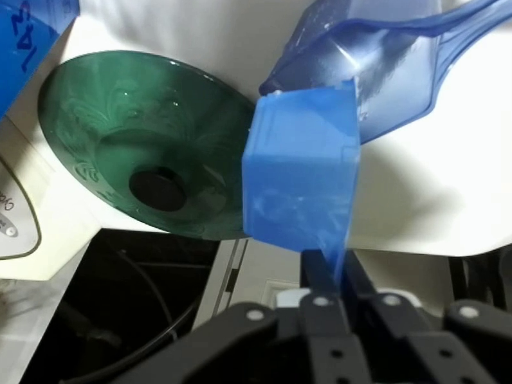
Depth-wise, the translucent light-blue scoop @ (298, 179) or the darker blue scoop @ (398, 71): which comes first?
Answer: The translucent light-blue scoop
Looking at the translucent light-blue scoop @ (298, 179), how wide is it?
Answer: 39 mm
